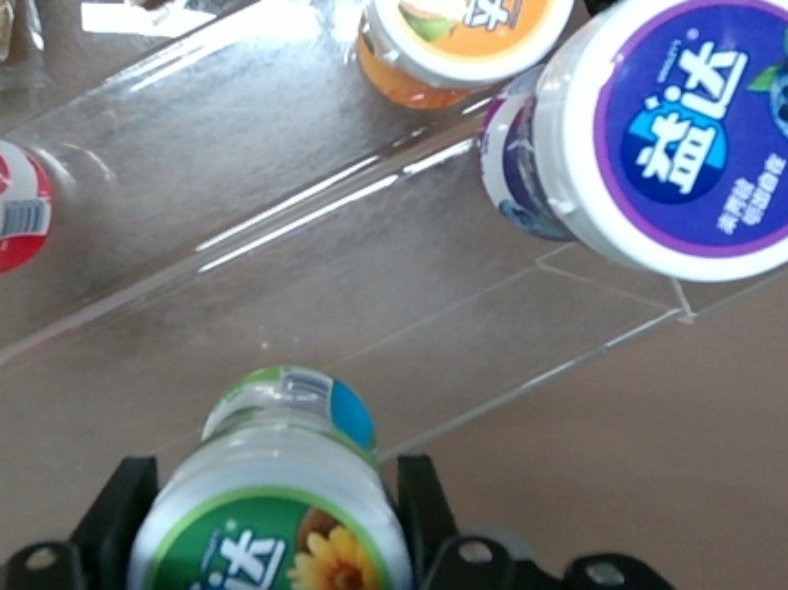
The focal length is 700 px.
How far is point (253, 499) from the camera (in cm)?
12.7
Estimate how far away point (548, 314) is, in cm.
21.2
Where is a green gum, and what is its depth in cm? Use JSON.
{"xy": [264, 569], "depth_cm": 12.7}
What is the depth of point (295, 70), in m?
0.35
